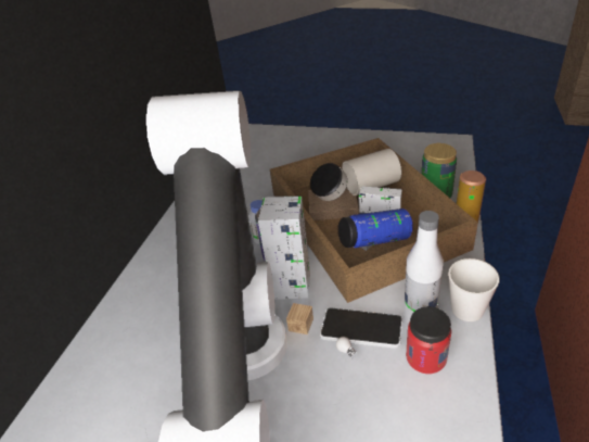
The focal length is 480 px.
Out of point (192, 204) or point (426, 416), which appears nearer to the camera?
point (192, 204)

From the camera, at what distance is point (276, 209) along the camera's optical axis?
833 millimetres

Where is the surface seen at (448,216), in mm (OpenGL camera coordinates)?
(332, 9, -1004)

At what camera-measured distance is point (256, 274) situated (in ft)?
2.405

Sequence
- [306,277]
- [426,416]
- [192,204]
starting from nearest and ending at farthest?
[192,204] → [426,416] → [306,277]

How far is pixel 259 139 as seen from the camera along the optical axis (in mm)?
1425

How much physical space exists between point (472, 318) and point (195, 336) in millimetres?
507

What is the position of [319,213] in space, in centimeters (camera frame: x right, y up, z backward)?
(5.7, 1.7, -108.8)

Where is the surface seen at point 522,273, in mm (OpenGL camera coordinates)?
(933, -216, -1875)

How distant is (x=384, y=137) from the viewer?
4.504ft

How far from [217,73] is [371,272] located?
814mm

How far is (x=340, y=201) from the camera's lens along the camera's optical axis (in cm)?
110.9

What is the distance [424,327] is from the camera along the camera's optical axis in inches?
28.52

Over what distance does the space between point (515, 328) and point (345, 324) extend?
110.6 cm

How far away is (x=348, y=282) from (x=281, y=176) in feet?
1.272

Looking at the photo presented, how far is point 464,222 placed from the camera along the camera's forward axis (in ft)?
3.121

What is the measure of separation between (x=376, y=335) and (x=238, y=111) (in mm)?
462

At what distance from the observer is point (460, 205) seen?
0.984 metres

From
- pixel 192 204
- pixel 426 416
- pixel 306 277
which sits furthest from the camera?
pixel 306 277

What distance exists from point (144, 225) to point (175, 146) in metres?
0.556

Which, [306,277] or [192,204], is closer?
[192,204]

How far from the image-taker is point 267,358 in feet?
2.592
